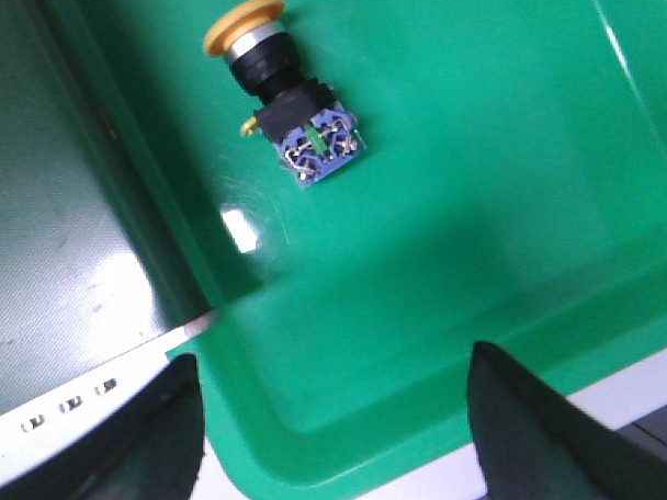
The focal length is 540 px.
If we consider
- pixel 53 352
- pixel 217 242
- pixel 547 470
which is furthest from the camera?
pixel 217 242

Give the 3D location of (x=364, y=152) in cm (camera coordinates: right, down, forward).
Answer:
(1.4, -4.5, 24.8)

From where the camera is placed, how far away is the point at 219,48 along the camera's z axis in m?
0.220

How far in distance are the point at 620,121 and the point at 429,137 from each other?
0.293ft

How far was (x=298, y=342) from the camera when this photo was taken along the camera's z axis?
0.251 metres

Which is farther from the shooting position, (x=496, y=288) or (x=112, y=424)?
(x=496, y=288)

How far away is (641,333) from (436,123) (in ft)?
0.408

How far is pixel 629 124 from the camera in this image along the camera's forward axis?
9.97 inches

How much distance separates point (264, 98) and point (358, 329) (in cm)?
11.1

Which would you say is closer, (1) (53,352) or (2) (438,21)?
(1) (53,352)

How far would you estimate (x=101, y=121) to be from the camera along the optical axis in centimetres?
18.4

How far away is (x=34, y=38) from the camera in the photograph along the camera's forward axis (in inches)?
6.99

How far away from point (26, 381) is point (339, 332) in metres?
0.126

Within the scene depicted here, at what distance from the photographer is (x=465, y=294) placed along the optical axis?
9.96 inches

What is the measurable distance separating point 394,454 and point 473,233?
0.341 ft

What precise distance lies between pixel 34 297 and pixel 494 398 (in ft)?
0.495

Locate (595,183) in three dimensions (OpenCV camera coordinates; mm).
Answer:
(122, -31, 253)

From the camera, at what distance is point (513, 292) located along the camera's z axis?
0.833ft

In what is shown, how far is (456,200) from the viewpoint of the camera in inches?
9.88

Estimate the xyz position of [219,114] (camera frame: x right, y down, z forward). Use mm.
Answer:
(-52, -62, 246)

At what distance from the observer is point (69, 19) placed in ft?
0.770

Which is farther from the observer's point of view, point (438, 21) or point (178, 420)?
point (438, 21)

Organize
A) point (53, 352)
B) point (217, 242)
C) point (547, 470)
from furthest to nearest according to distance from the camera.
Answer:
point (217, 242)
point (53, 352)
point (547, 470)
